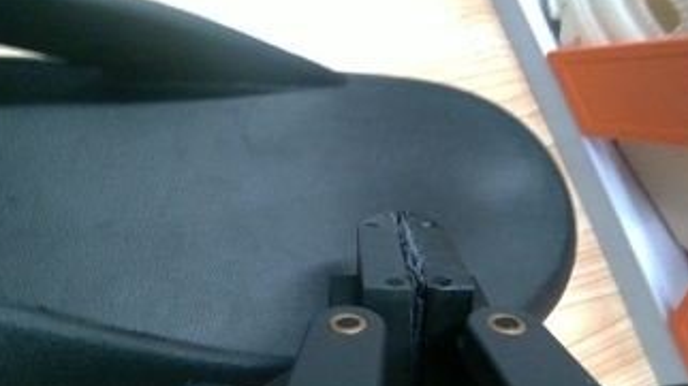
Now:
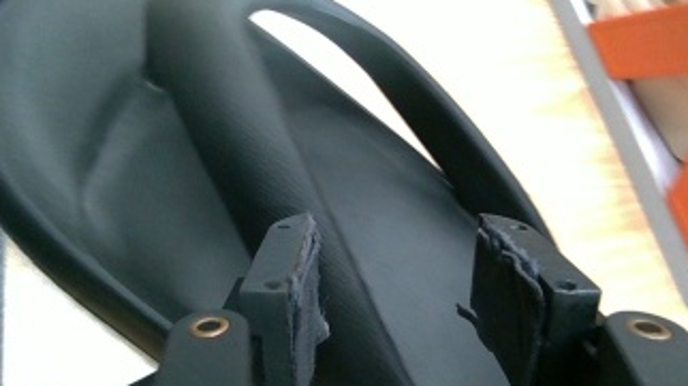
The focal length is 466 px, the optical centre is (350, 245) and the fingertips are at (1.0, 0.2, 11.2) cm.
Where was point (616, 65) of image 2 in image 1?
[592, 116]
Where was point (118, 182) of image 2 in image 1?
out of view
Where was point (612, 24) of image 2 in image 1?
[585, 56]
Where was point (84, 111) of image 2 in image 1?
out of view
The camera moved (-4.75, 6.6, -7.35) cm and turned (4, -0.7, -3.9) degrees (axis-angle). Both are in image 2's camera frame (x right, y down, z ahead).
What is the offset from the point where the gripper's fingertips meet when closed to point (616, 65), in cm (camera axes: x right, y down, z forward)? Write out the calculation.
Same point in image 1: (592, 116)
Lens distortion: small
Without the rotation = (592, 116) rotated by (-4, 0.7, 3.9) degrees = (603, 166)
Shift in y = 166 - 65 = 101 px
Pixels from centre = 166 - 245 = -79 px
Depth = (focal length * move down - pixels from centre * move ahead) / shift = (466 * 6.6 - (-79) * (-7.35)) / 101 = (3075.6 - 580.65) / 101 = 2494.95 / 101 = 24.7 cm
Right of the camera: about 14.2 cm
Down from the camera: about -9.7 cm
From the fingertips = (right, down, depth) - fingertips = (14.2, -9.7, 24.7) - (1.0, 0.2, 11.2) = (13.2, -9.9, 13.5) cm
Between the fingers? no
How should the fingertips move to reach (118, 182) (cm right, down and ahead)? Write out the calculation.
Same point in image 1: out of view, so can't triangulate
Estimated depth: about 15.4 cm
Right of the camera = (x - centre x) * depth / focal length = (118 - 350) * 15.4 / 466 = -7.7 cm
Down from the camera = (y - centre y) * depth / focal length = (182 - 245) * 15.4 / 466 = -2.1 cm
From the fingertips = (right, down, depth) - fingertips = (-7.7, -2.1, 15.4) - (1.0, 0.2, 11.2) = (-8.7, -2.3, 4.2) cm
Between the fingers? no
